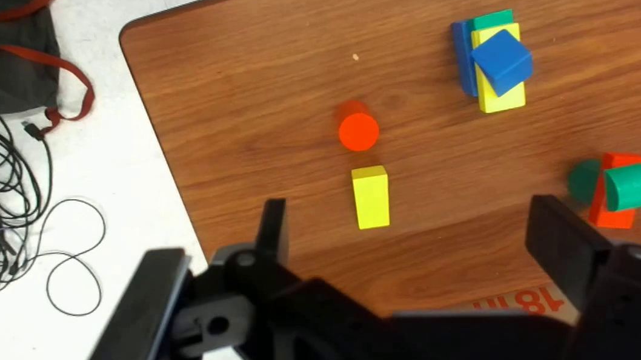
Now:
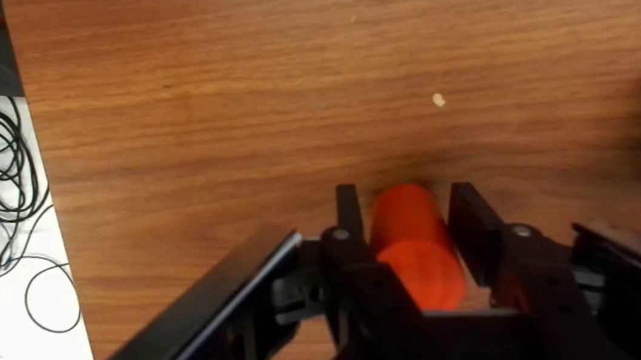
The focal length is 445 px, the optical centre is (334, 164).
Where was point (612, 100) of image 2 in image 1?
[433, 44]
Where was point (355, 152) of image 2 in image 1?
[320, 89]
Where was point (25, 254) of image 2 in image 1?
[39, 253]
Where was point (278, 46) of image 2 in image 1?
[273, 43]
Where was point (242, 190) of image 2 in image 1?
[265, 120]
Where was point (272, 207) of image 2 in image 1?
[282, 126]
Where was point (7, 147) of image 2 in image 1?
[4, 162]
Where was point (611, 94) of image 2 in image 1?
[432, 41]
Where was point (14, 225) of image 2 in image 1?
[25, 229]
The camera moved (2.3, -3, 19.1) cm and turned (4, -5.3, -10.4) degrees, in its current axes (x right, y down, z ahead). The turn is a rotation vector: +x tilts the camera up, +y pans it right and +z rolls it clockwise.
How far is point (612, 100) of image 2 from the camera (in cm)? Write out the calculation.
Same point in image 1: (433, 44)
Lens distortion: small
Without the rotation = (433, 44) rotated by (-4, 5.3, 10.4) degrees = (493, 98)
Parallax in x = 493 − 612 = -119 px
Pixels from centre = 493 − 334 = 159 px
Depth = (focal length × move right − pixels from centre × move ahead) ÷ parallax = (445 × 2.3 − 159 × 19.1) ÷ (-119) = (1023.5 − 3036.9) ÷ (-119) = -2013.4 ÷ (-119) = 16.9 cm
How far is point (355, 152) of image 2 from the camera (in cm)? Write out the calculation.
Same point in image 1: (320, 89)
Lens distortion: small
Without the rotation = (320, 89) rotated by (-4, 5.3, 10.4) degrees = (372, 123)
Parallax in y = 123 − 152 = -29 px
Pixels from centre = 123 − 164 = -41 px
Depth = (focal length × move down − pixels from centre × move ahead) ÷ parallax = (445 × (-3) − (-41) × 19.1) ÷ (-29) = (-1335 − (-783.1)) ÷ (-29) = -551.9 ÷ (-29) = 19.0 cm
